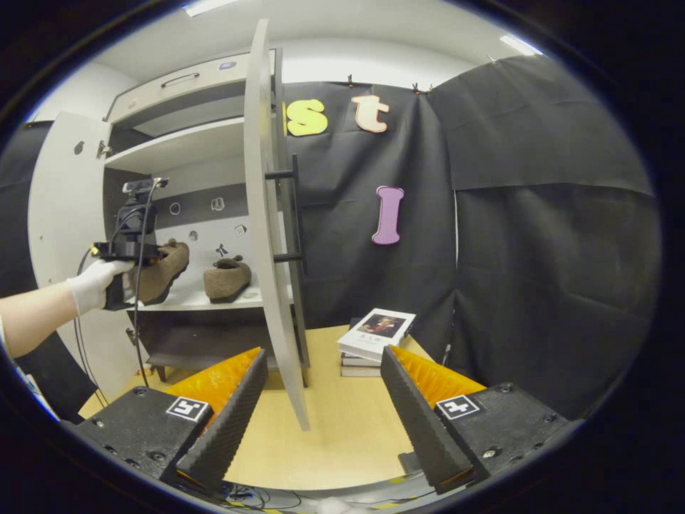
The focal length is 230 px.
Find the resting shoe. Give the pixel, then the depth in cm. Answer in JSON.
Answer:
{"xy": [227, 277], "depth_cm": 47.1}

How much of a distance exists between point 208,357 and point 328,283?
2.073 feet

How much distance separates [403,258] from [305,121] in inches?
35.14

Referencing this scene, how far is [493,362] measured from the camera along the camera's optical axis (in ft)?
2.731

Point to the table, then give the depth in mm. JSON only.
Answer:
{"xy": [340, 428], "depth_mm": 414}

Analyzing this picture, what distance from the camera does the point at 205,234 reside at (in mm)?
683

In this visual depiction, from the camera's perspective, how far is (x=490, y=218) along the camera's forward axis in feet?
2.735

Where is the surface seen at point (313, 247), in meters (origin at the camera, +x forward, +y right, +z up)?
(0.984, -0.125, 0.048)

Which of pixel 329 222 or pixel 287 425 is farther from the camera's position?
pixel 329 222

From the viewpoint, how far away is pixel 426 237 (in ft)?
3.496

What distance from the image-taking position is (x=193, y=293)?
52.1 cm

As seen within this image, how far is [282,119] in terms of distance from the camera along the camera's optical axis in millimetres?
399

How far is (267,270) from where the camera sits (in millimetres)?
211

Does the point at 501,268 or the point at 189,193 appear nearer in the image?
the point at 189,193

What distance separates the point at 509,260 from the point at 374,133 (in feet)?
2.929

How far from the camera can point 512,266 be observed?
75.2 cm

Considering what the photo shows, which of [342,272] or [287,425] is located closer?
[287,425]

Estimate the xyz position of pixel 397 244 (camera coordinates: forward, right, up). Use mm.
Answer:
(1054, 258, 67)

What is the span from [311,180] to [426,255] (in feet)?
2.217
